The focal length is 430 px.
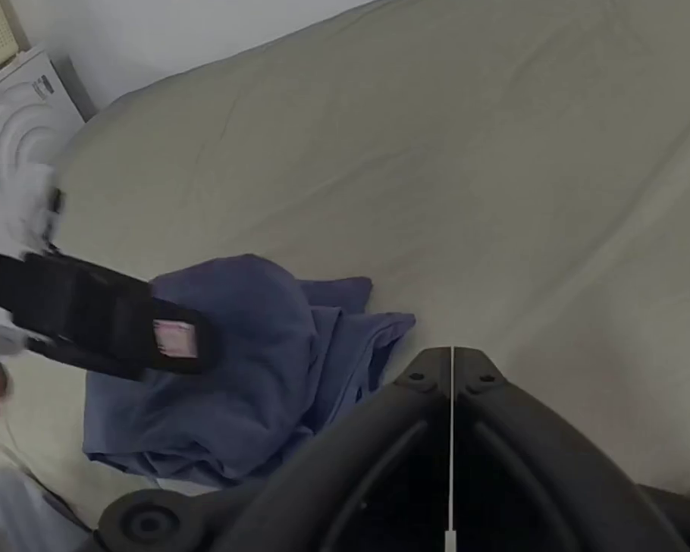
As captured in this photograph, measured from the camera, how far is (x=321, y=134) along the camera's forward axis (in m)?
0.508

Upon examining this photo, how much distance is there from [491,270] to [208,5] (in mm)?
1284

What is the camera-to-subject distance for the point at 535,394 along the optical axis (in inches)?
8.67

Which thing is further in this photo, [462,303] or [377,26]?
[377,26]

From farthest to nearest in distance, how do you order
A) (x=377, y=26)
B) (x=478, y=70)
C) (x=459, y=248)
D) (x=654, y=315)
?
(x=377, y=26), (x=478, y=70), (x=459, y=248), (x=654, y=315)

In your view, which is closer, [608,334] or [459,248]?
[608,334]

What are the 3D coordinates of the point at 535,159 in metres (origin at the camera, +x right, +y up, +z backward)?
(0.160, 0.095, -0.329)

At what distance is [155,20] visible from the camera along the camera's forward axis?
1.188 metres

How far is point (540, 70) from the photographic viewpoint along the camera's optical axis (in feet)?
1.360

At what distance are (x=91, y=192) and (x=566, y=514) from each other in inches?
35.12

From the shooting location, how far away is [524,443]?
0.227ft

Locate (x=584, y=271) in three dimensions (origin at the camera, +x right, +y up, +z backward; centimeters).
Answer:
(15.1, -0.2, -24.8)

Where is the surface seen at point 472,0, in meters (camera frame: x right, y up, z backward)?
(0.229, 0.530, -0.686)

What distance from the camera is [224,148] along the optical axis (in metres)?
0.604

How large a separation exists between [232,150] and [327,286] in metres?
0.358

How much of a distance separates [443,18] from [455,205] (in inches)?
20.55

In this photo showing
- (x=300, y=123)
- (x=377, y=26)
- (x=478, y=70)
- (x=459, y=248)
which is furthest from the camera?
(x=377, y=26)

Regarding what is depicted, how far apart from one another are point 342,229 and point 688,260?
27.2cm

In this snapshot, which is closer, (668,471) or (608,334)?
(668,471)

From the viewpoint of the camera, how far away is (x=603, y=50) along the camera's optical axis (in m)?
0.390

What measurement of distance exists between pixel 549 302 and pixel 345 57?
0.608m

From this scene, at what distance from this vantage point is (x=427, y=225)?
0.335 meters

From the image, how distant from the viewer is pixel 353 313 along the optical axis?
292mm
